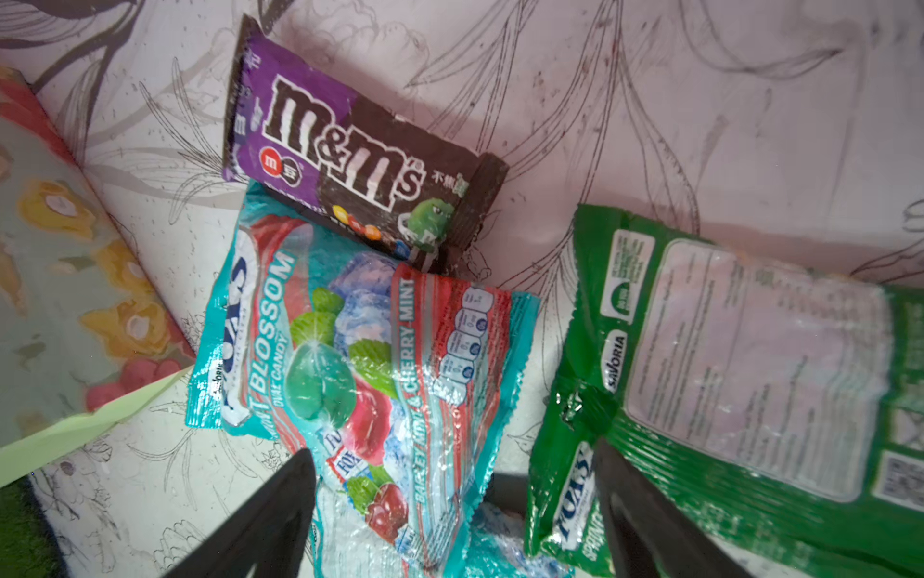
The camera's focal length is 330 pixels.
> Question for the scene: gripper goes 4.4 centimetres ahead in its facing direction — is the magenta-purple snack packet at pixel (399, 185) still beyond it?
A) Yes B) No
A)
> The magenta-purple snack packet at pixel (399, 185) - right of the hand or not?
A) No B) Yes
A)
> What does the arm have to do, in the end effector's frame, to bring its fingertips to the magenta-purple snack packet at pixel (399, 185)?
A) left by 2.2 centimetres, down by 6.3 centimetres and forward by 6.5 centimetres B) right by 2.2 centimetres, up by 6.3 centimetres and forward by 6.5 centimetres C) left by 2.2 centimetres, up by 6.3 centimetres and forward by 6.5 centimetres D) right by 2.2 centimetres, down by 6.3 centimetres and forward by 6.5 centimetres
C)
